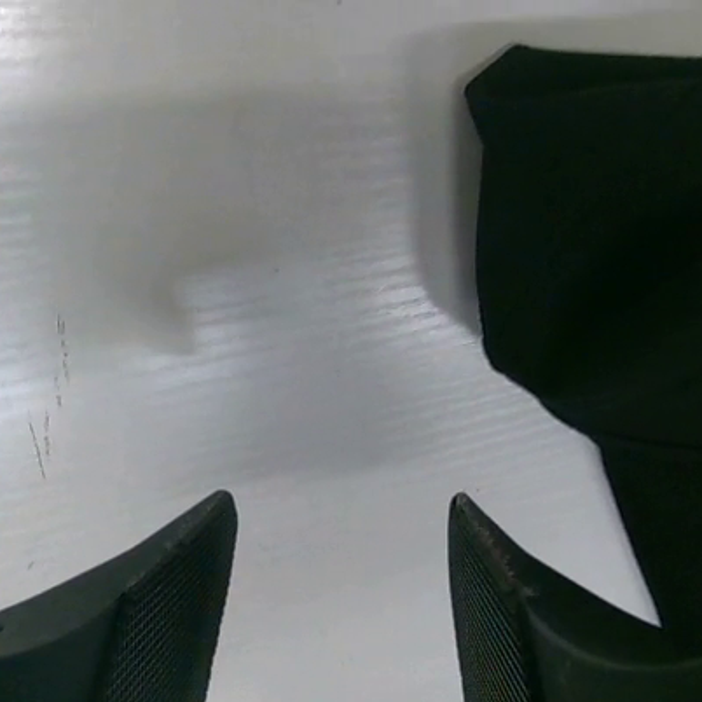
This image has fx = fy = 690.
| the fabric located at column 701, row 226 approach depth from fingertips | 8.4 cm |
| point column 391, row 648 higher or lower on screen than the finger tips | Lower |
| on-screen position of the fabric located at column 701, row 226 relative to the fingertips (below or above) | Above |
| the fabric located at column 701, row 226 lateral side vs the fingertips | Right |
